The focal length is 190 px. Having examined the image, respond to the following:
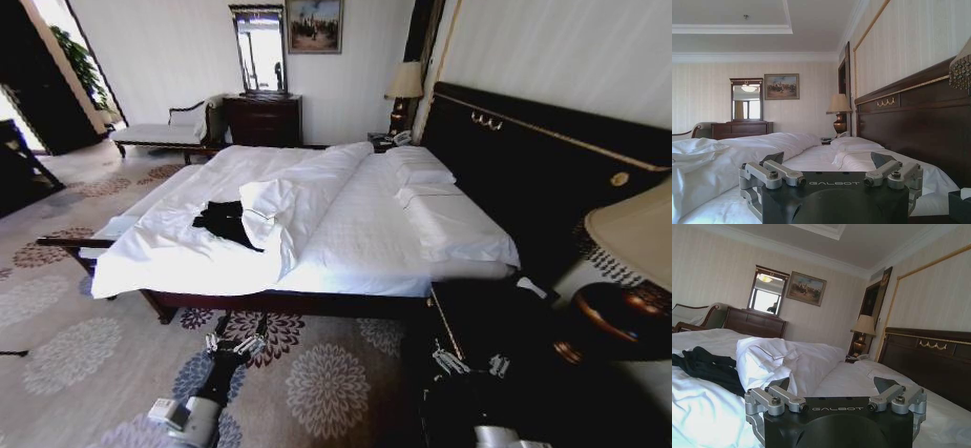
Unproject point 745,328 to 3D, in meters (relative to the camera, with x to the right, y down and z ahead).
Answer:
(-1.434, -0.138, 3.516)

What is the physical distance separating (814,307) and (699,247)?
101.14 inches

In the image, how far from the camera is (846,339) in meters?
4.199

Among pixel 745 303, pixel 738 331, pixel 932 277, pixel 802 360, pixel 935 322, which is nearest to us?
pixel 802 360

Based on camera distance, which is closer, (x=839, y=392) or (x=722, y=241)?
(x=839, y=392)

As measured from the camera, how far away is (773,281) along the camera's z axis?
12.807ft

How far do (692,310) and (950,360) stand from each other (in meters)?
4.262

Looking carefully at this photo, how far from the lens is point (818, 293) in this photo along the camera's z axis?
4056 millimetres

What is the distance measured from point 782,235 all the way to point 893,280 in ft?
7.227

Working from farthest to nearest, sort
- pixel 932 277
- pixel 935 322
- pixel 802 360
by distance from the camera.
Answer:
pixel 932 277
pixel 935 322
pixel 802 360

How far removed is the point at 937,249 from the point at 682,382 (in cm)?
246.3

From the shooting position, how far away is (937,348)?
1570mm

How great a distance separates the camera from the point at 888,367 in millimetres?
2142

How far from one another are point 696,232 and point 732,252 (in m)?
0.742

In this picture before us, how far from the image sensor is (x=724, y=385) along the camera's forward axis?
0.696m

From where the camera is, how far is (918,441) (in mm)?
797

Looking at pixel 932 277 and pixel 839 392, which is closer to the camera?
pixel 839 392

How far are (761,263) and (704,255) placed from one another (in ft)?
3.681

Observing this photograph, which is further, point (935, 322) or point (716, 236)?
point (716, 236)

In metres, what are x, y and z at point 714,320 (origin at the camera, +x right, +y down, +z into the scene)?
(-1.951, -0.278, 3.370)

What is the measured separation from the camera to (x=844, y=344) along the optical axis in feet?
13.797

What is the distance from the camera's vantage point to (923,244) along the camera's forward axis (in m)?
2.298

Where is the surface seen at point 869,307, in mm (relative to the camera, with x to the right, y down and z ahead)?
(999, -600, 3918)
